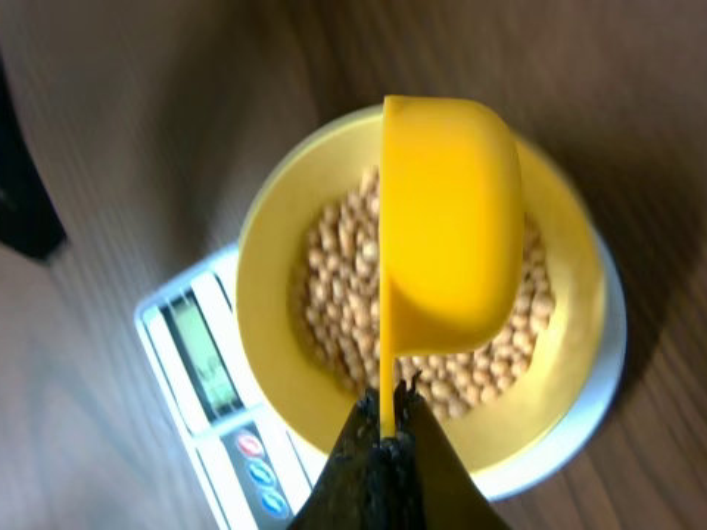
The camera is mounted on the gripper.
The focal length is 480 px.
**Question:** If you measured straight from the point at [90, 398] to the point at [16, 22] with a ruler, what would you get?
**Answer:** 24 cm

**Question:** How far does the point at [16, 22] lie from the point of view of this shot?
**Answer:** 31 cm

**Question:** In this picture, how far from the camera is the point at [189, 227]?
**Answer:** 27 cm

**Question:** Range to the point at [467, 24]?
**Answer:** 23 cm

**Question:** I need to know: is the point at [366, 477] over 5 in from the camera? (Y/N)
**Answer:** N

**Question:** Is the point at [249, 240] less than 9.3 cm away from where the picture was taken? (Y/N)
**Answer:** N

